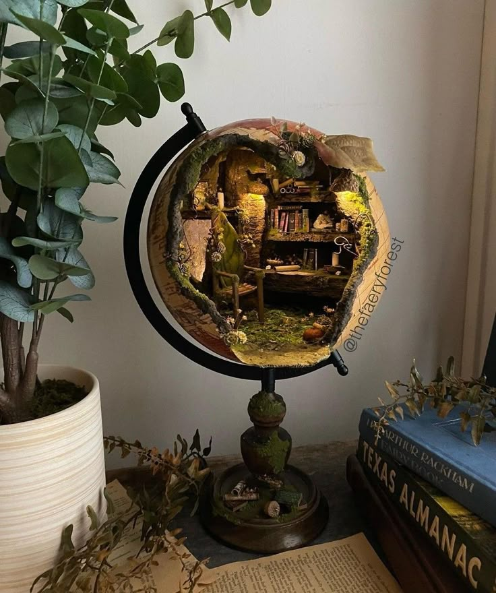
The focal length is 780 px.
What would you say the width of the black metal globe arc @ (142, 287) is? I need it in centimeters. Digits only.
16.5
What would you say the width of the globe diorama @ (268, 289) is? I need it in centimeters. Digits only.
18.3
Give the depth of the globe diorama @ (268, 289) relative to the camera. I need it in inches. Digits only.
23.6
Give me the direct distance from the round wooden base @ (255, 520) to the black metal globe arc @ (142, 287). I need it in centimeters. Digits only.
20.0
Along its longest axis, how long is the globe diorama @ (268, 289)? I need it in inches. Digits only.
12.6
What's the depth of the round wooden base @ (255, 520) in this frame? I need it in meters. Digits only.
0.597
